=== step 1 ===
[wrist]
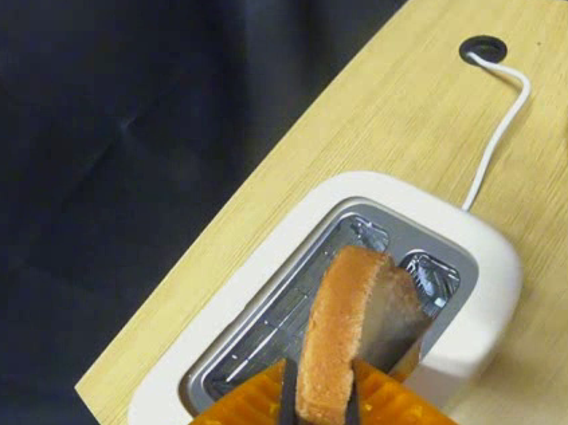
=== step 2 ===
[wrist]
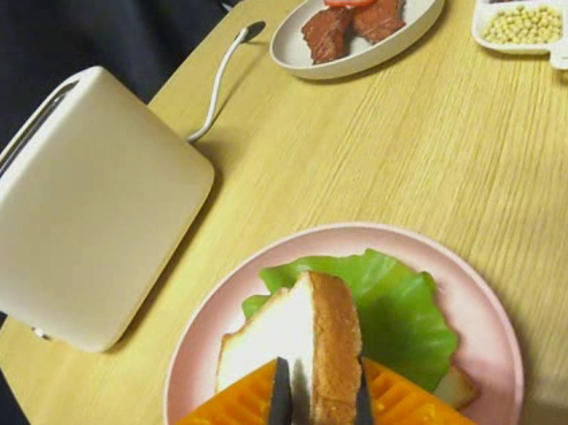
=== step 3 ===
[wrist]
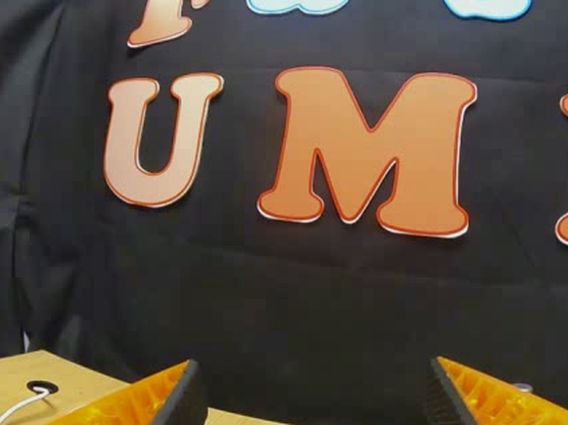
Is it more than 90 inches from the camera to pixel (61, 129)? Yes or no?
no
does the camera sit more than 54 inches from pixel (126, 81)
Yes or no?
no
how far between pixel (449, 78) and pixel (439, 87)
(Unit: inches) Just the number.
1.1
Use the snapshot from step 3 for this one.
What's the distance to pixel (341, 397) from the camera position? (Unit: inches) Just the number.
28.5
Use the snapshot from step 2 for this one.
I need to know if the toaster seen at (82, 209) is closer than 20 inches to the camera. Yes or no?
yes
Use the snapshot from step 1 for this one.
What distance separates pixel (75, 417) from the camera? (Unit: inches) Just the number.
34.1
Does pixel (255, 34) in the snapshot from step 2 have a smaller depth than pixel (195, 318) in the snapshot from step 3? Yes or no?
yes
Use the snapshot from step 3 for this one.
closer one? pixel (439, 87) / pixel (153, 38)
pixel (439, 87)
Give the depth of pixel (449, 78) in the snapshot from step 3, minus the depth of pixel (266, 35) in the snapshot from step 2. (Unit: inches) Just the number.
4.7
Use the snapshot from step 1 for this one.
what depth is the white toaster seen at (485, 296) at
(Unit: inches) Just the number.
6.5
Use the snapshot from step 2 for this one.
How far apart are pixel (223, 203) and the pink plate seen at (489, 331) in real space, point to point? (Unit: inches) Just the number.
10.4
